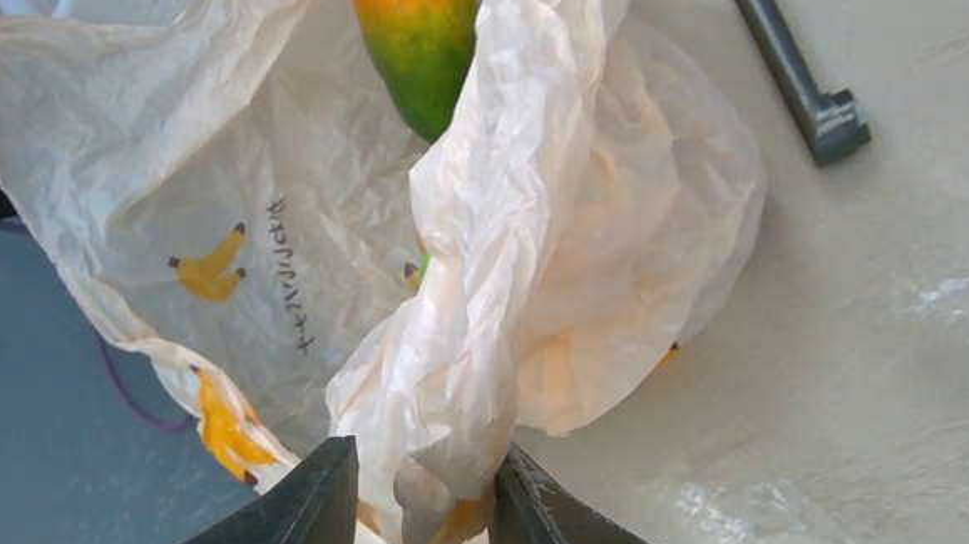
If one sentence says the bag at [228, 188] is not left of centre and another says the bag at [228, 188] is not right of centre, which sentence is correct, the second or the first?
[A] the second [B] the first
[A]
If I poke the bag at [228, 188] on its left side, will it slide toward the centre of the photo?
[A] yes [B] no
[A]
